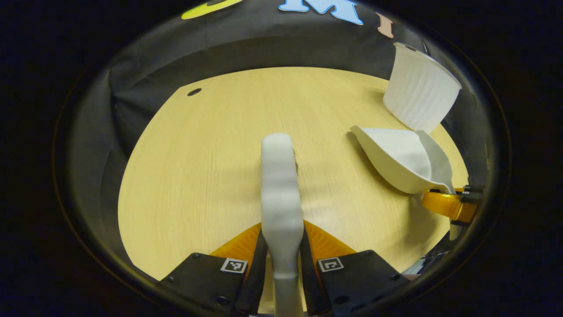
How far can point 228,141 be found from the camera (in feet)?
0.911

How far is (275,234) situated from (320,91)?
0.435 m

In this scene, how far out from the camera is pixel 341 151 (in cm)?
25.2

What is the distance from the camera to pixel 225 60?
415 millimetres

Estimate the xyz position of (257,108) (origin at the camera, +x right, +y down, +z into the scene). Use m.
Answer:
(-0.060, -0.155, 0.336)

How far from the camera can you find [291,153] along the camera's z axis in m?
0.155

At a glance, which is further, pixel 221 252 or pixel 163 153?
pixel 163 153

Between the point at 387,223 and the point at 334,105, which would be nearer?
the point at 387,223

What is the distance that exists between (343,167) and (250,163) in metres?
0.167

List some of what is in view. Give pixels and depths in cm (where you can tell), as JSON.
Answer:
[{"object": "small white broom", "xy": [279, 185], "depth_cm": 13.3}, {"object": "dustpan", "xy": [402, 156]}, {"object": "wooden desktop", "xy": [198, 167], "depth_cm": 24.6}, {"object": "bin", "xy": [420, 94]}]

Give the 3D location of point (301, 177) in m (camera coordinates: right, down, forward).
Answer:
(0.034, 0.031, 0.226)

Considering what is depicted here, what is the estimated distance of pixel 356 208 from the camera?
0.625 feet

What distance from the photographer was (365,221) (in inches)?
7.04

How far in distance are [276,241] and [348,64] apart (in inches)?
30.06

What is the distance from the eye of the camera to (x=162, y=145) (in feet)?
0.932

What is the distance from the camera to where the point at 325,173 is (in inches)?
9.00

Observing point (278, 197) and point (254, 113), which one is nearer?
point (278, 197)

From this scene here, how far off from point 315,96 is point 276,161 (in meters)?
0.321
